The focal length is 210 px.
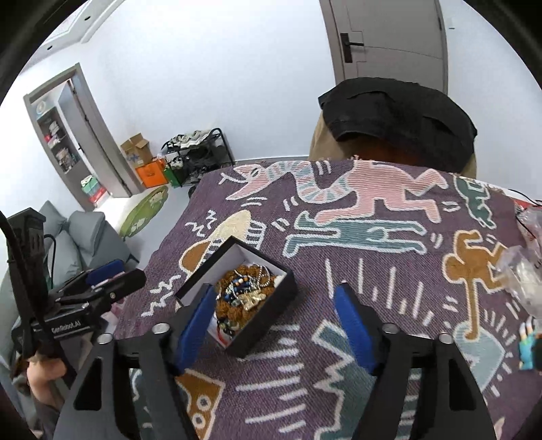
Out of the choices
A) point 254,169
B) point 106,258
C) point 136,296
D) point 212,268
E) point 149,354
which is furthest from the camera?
point 106,258

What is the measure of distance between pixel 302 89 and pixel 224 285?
1.51 metres

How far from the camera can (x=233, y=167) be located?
465 millimetres

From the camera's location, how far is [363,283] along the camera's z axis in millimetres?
249

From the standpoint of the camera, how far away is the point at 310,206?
0.36 meters

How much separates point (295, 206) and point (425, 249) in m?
0.23

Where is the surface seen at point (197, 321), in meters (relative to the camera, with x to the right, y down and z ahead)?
(-0.037, 0.043, 0.091)

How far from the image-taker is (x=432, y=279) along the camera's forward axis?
0.22m

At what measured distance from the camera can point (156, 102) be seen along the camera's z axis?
1492 mm

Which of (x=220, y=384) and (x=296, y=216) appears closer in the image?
(x=220, y=384)

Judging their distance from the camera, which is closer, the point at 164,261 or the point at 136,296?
the point at 136,296

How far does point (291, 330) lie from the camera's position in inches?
9.14

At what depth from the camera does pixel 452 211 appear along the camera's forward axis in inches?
10.91

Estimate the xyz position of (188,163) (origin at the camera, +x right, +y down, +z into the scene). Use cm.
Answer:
(-80.4, -65.3, 177.1)

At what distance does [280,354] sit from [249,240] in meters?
0.19

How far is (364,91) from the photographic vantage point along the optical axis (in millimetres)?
437

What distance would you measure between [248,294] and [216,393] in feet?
0.45

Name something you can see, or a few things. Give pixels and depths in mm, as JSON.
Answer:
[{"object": "gold butterfly brooch", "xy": [251, 299], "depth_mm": 235}, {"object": "patterned cloth", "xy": [373, 237], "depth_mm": 290}]
